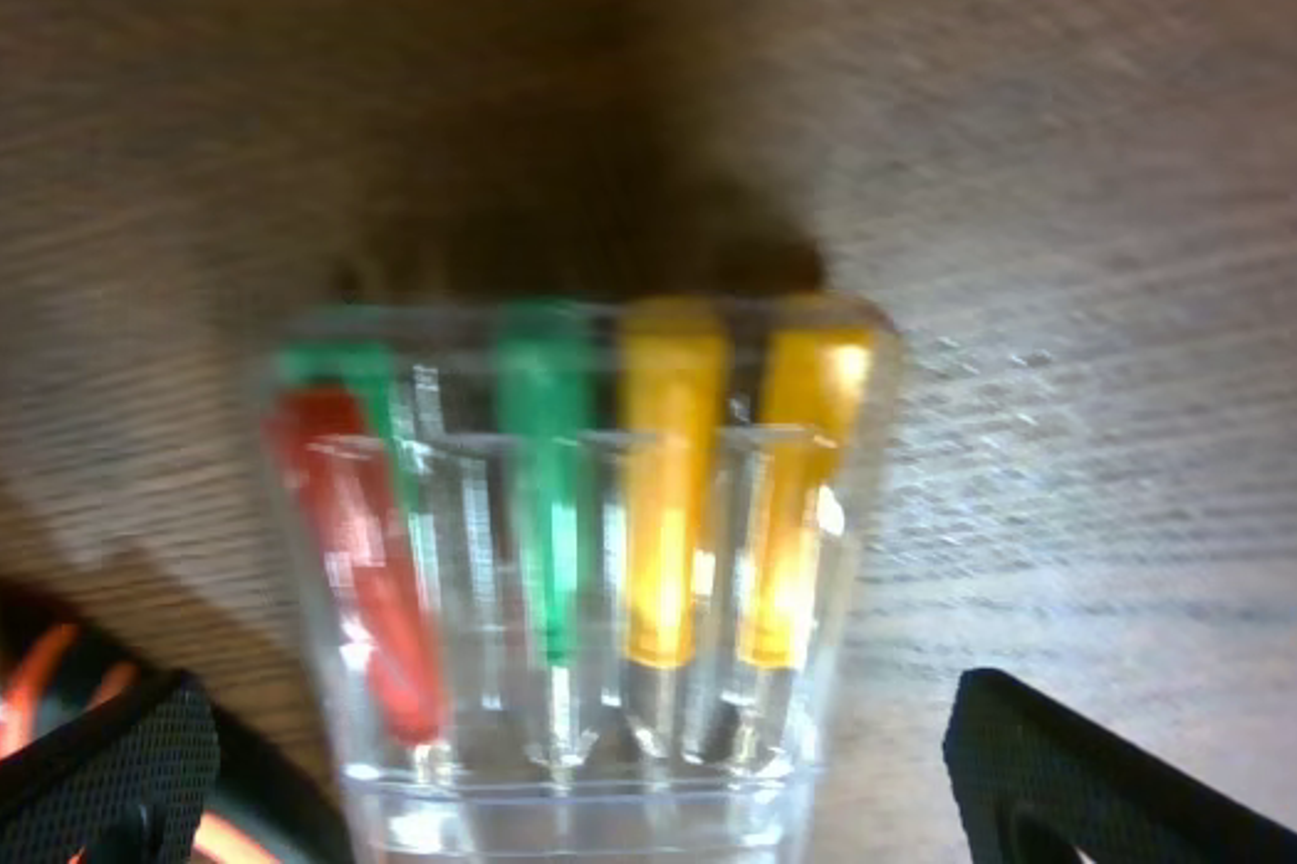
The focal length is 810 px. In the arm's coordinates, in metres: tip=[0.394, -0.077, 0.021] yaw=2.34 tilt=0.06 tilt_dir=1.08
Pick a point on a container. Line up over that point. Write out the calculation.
Container: pixel (573, 476)
Going straight down, the gripper lands at: (567, 642)
Gap right in the picture ≈ 0.000 m
Gap up in the picture ≈ 0.025 m
Picture right, in the arm's axes = (cos(yaw), sin(yaw)) = (cos(2.34), sin(2.34)) = (-0.696, 0.718)
Picture up, in the arm's axes = (-sin(yaw), cos(yaw)) = (-0.718, -0.696)
Move = gap right × picture right + gap up × picture up = 0.000 × (-0.696, 0.718) + 0.025 × (-0.718, -0.696) = (-0.018, -0.017) m
Goal = tip + move = (0.394, -0.077) + (-0.018, -0.017) = (0.376, -0.094) m
Length of the move = √((-0.018)² + (-0.017)²) = 0.025 m
Lined up before moving (within 0.02 m)? 0.025 ≥ 0.02, so no
